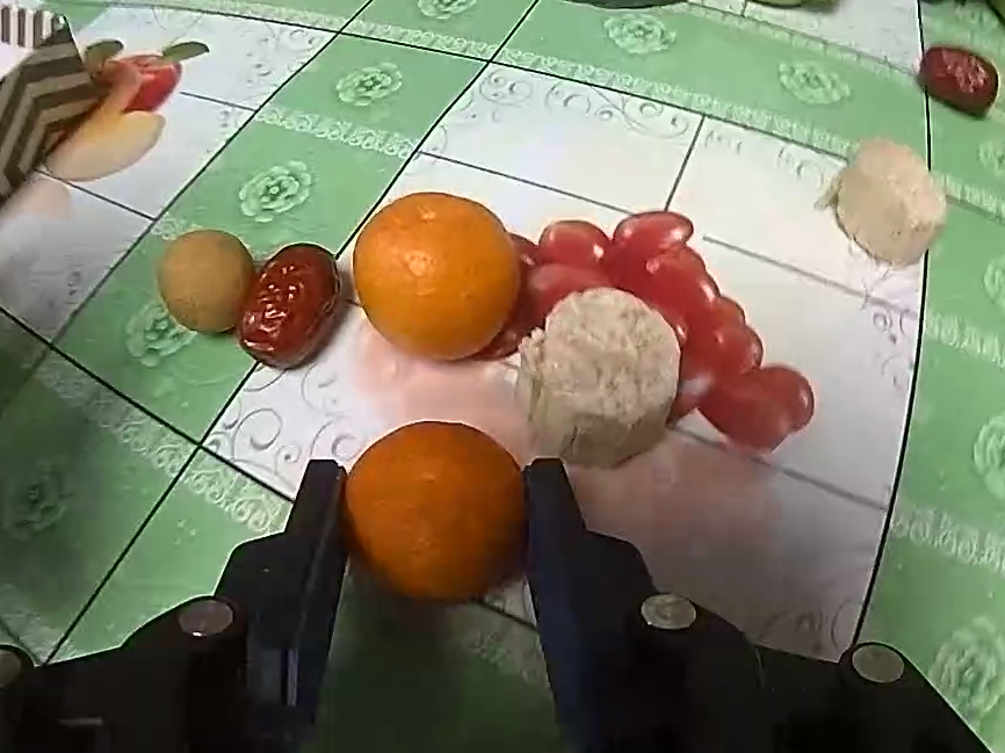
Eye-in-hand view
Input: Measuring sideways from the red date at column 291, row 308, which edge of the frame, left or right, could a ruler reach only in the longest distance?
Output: right
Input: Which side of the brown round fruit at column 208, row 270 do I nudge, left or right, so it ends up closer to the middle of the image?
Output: left
